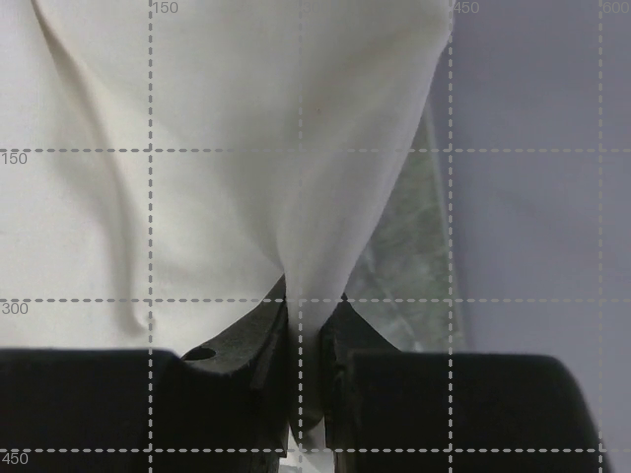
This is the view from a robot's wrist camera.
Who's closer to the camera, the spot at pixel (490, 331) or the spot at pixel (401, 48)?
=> spot at pixel (401, 48)
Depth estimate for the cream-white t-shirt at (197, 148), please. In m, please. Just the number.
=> 0.178
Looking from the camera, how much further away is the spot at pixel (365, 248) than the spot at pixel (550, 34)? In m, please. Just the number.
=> 0.073
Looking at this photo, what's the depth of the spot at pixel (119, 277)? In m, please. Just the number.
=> 0.185
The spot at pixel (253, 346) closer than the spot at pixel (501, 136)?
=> yes
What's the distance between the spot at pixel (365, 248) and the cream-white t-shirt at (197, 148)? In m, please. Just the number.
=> 0.114
